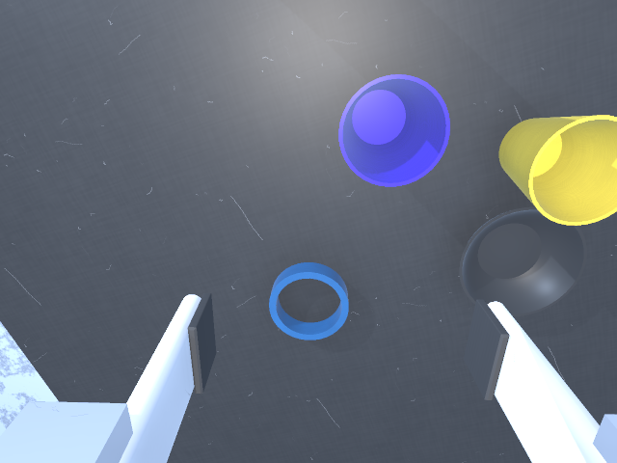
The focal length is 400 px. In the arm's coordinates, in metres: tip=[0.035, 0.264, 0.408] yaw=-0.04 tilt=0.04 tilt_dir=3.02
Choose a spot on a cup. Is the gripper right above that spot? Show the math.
Cup: pixel (394, 130)
Where the gripper would land: (332, 135)
Error right in the image ≈ 0.062 m
Error up in the image ≈ 0.007 m
Image right, in the arm's axes = (cos(yaw), sin(yaw)) = (cos(-0.04), sin(-0.04)) = (0.999, -0.040)
Image up, in the arm's axes = (-sin(yaw), cos(yaw)) = (0.040, 0.999)
Move = error right × image right + error up × image up = 0.062 × (0.999, -0.040) + 0.007 × (0.040, 0.999) = (0.062, 0.005) m
Target = tip + move = (0.035, 0.264) + (0.062, 0.005) = (0.097, 0.269) m
Distance to move = √(0.062² + 0.005²) = 0.062 m
Lined up (within 0.02 m)? 0.062 ≥ 0.02, so no
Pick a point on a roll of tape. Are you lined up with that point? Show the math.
Roll of tape: pixel (307, 327)
Where the gripper would land: (332, 135)
Error right in the image ≈ -0.021 m
Error up in the image ≈ -0.230 m
Image right, in the arm's axes = (cos(yaw), sin(yaw)) = (cos(-0.04), sin(-0.04)) = (0.999, -0.040)
Image up, in the arm's axes = (-sin(yaw), cos(yaw)) = (0.040, 0.999)
Move = error right × image right + error up × image up = -0.021 × (0.999, -0.040) + (-0.230) × (0.040, 0.999) = (-0.030, -0.229) m
Target = tip + move = (0.035, 0.264) + (-0.030, -0.229) = (0.005, 0.035) m
Distance to move = √((-0.030)² + (-0.229)²) = 0.231 m
Lined up (within 0.02 m)? 0.231 ≥ 0.02, so no
